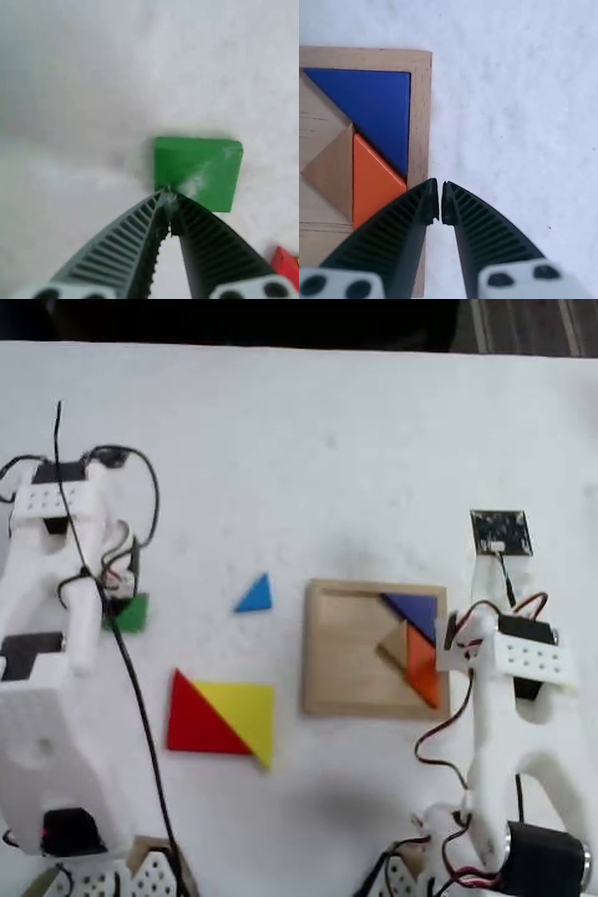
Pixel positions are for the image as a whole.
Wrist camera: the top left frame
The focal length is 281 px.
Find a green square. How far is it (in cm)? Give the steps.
Location: (202, 169)
Endpoints: (154, 172), (238, 176)
Span in the image = sqrt((238 - 154)**2 + (176 - 172)**2) = 84 px
True span ~ 3.7 cm
Distance = focal length * true span / span in the image = 281 * 3.7 / 84 = 12.4 cm
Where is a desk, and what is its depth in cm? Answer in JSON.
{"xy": [298, 75], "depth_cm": 10.5}
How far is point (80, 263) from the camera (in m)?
0.084
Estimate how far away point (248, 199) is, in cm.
14.0
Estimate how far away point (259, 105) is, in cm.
11.2
